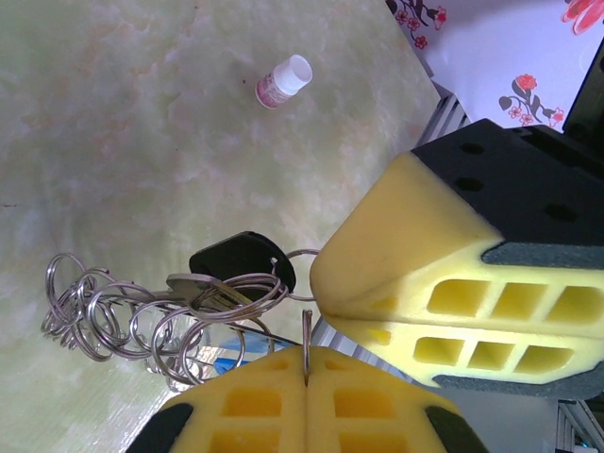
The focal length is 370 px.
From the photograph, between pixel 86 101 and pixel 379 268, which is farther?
pixel 86 101

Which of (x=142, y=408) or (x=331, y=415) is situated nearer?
(x=331, y=415)

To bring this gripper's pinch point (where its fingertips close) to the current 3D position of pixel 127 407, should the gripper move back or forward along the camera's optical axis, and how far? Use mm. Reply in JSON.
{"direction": "forward", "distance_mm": 126}

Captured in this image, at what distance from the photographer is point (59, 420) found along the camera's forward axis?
0.199 m

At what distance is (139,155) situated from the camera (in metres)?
0.259

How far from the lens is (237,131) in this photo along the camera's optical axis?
0.319 m

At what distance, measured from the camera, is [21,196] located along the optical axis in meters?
0.209

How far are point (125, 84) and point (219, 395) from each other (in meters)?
0.261

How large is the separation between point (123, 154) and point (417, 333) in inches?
9.32

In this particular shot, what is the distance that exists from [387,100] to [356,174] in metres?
0.145

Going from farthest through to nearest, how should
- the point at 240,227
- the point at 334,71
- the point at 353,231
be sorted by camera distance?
1. the point at 334,71
2. the point at 240,227
3. the point at 353,231

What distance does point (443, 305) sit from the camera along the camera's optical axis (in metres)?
0.079

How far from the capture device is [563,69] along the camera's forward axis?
545 mm

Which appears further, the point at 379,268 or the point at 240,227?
the point at 240,227

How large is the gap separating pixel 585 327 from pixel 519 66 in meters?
0.628

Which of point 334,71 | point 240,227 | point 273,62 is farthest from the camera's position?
point 334,71

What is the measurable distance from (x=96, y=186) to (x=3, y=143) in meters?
0.052

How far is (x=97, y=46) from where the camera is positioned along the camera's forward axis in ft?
0.840

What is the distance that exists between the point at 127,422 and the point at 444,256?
9.01 inches

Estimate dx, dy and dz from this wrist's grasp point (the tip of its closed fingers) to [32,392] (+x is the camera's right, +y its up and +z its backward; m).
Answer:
(-0.144, -0.058, -0.099)

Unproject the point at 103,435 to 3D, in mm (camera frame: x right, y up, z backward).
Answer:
(-114, -120, -210)

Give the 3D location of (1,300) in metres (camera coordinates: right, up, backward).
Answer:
(-0.159, -0.039, -0.194)

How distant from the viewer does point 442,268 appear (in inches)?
2.74

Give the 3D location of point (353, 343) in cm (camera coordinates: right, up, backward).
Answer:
(5.0, -11.4, -35.9)

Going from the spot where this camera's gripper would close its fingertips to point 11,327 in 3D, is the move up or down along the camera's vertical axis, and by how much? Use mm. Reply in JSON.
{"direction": "down", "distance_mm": 24}

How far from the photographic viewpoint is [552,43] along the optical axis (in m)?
0.532

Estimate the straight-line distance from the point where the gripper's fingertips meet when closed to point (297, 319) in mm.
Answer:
230
